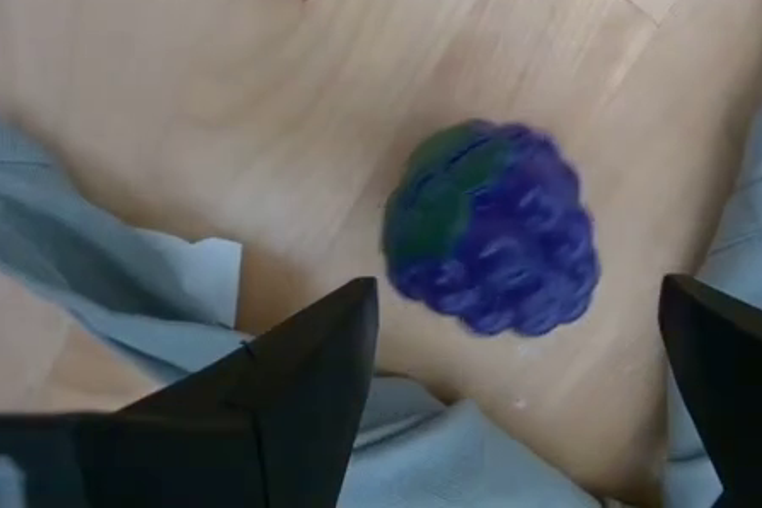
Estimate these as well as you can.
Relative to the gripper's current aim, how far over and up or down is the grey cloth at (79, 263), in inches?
Left: 3.7 in / up: 0.1 in
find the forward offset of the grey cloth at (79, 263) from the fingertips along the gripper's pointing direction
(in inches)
Roughly 0.4 in
